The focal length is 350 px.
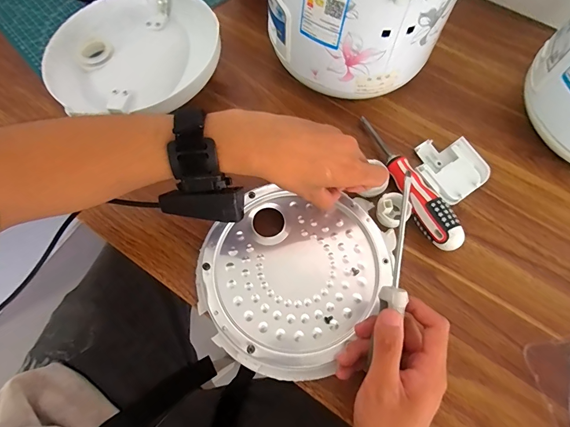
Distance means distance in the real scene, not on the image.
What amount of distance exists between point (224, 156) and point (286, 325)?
0.559 feet

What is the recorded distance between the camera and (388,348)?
263 millimetres

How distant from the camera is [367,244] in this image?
359mm

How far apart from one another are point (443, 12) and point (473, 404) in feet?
1.218

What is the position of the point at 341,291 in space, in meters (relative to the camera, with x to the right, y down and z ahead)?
(0.055, 0.077, 0.342)

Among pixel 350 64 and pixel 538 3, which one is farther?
pixel 538 3

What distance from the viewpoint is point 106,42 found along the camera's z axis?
1.411 ft

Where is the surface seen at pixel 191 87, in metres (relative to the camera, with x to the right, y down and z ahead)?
(-0.101, -0.138, 0.379)

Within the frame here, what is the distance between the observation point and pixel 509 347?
1.107 feet

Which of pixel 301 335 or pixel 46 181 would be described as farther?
pixel 301 335

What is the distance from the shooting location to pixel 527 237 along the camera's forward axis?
38.3cm

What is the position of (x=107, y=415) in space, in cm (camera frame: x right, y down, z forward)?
(-20.9, 23.8, 41.3)

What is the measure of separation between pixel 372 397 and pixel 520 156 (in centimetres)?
34.6

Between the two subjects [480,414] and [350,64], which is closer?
[480,414]

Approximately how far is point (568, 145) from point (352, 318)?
1.009ft

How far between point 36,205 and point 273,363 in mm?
235

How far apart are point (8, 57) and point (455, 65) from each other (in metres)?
0.645

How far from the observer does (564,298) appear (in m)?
0.357

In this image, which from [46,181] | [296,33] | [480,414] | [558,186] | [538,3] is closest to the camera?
[46,181]

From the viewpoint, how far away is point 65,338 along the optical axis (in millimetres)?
475

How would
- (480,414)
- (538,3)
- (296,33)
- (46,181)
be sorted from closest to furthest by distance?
(46,181)
(480,414)
(296,33)
(538,3)

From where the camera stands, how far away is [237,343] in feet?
1.042

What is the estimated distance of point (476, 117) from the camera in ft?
1.456
